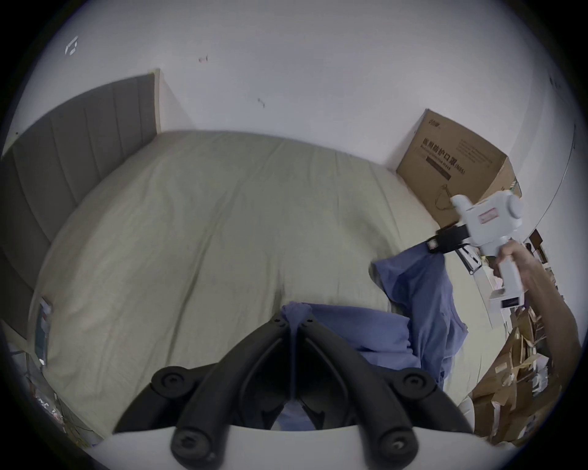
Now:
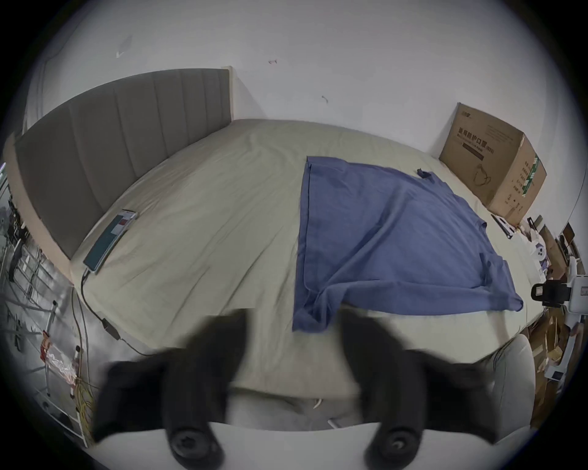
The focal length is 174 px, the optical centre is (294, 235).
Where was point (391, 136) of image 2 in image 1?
[340, 146]
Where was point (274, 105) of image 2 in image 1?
[203, 113]
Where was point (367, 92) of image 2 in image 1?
[314, 94]
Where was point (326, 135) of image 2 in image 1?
[250, 156]
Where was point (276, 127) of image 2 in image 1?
[195, 145]
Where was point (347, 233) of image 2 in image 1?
hidden
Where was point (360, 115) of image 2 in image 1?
[304, 122]
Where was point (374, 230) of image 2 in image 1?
hidden
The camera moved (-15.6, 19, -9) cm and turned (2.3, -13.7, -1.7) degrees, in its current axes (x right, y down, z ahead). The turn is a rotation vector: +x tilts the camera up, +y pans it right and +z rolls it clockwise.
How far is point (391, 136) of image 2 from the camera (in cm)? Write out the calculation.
Same point in image 1: (340, 146)
Lens distortion: too large to triangulate
Depth ≈ 91.0 cm
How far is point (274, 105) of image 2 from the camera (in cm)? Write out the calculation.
Same point in image 1: (203, 113)
Lens distortion: too large to triangulate
Depth ≈ 88.1 cm
